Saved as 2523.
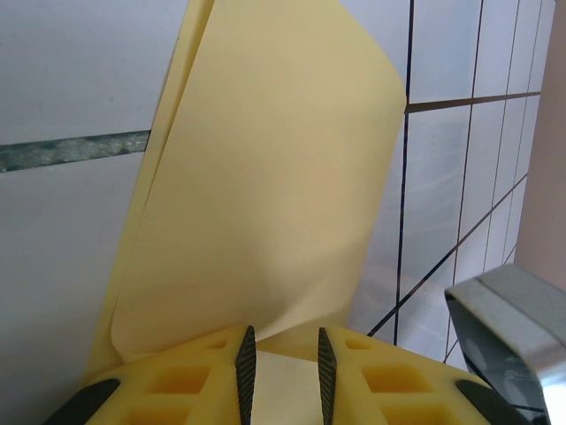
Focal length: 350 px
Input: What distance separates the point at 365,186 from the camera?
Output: 0.137 meters
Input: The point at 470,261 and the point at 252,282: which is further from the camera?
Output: the point at 470,261
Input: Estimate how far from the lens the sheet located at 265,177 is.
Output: 0.095 meters
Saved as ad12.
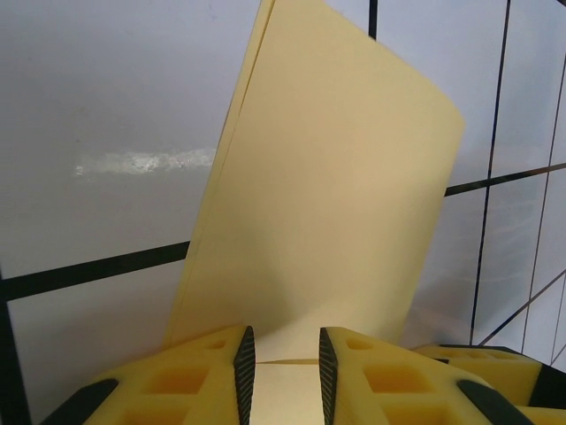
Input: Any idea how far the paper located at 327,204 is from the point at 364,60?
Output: 0.045 meters
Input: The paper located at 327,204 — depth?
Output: 0.106 meters
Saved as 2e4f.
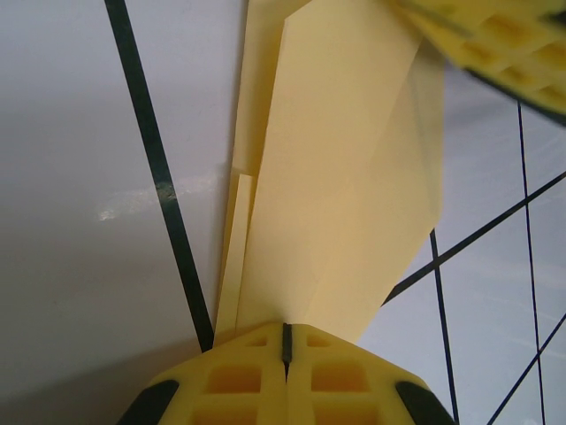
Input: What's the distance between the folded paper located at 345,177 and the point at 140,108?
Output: 0.062 meters
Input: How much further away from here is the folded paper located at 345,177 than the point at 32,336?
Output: 0.046 meters
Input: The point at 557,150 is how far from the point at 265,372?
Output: 0.257 meters
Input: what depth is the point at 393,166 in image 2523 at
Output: 0.153 meters
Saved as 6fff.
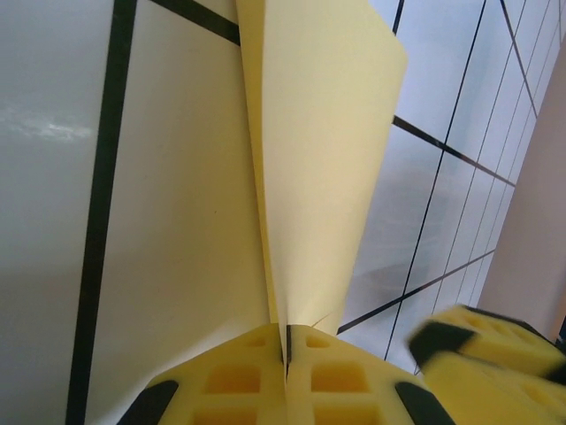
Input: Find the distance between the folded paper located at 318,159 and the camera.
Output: 0.118 meters
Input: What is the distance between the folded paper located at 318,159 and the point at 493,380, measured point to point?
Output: 0.088 meters
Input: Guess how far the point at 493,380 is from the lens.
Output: 0.107 meters
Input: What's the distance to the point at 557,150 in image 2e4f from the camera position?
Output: 0.229 meters
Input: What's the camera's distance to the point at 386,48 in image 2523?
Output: 0.131 meters
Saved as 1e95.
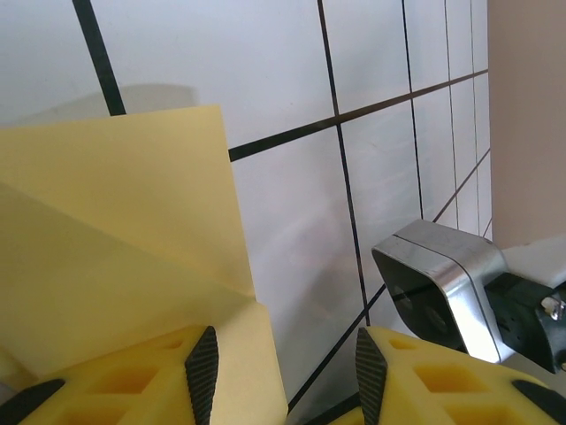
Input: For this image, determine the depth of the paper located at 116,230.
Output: 0.079 meters
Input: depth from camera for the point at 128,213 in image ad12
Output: 0.070 meters
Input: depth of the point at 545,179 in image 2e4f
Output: 0.216 meters
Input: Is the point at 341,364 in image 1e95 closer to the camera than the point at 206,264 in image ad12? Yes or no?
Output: no
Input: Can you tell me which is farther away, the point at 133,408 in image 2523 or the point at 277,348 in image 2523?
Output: the point at 277,348 in image 2523
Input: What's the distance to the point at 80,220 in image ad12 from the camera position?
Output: 0.065 meters
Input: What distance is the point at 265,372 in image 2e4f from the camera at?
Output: 0.066 meters
